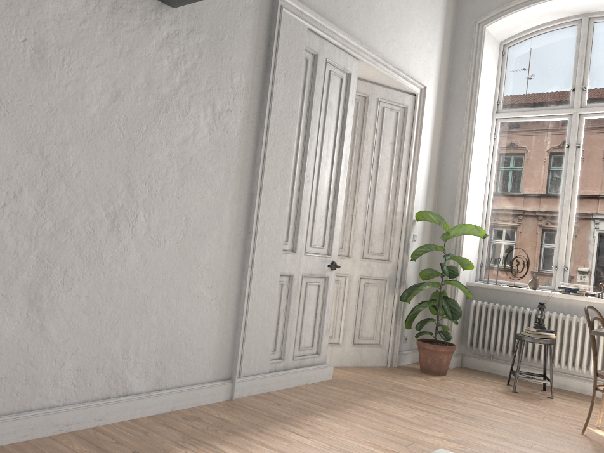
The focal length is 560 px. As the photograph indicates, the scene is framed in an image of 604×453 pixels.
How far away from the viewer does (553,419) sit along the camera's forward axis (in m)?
4.37

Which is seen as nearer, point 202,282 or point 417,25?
point 202,282

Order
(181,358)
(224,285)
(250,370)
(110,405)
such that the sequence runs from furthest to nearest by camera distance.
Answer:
(250,370), (224,285), (181,358), (110,405)

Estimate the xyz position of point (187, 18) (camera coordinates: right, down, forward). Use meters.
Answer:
(-0.70, -1.28, 3.46)

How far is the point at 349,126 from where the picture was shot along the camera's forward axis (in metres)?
4.94

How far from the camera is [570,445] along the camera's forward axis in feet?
12.3

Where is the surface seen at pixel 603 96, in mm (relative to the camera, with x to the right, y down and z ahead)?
(3130, -1352, 5876)

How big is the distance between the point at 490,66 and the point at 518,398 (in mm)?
3612

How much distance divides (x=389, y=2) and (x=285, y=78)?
1.75 meters

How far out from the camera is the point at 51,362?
290 centimetres

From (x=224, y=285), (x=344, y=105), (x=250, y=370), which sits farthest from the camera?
(x=344, y=105)

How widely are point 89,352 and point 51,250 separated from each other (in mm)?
616

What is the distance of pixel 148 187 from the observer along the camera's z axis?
10.9 ft

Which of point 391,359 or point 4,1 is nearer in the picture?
point 4,1

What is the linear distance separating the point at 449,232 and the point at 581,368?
1.79m

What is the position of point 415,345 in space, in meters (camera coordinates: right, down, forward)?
(1.25, 1.31, 6.18)

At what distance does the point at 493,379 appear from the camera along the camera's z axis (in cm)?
572

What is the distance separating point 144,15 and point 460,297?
4423 millimetres

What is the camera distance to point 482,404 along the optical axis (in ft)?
15.1

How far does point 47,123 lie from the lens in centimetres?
281

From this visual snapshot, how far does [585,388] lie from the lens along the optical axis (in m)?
5.48

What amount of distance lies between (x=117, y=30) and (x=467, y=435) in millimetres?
3293

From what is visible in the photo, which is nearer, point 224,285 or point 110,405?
point 110,405
